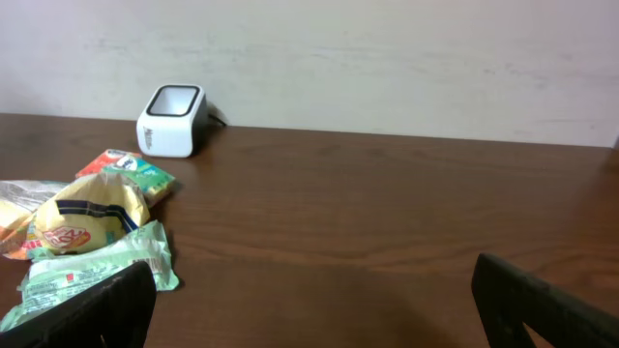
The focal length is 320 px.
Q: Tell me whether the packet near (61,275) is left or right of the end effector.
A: left
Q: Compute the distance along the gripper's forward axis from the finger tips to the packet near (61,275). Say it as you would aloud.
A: thirteen centimetres
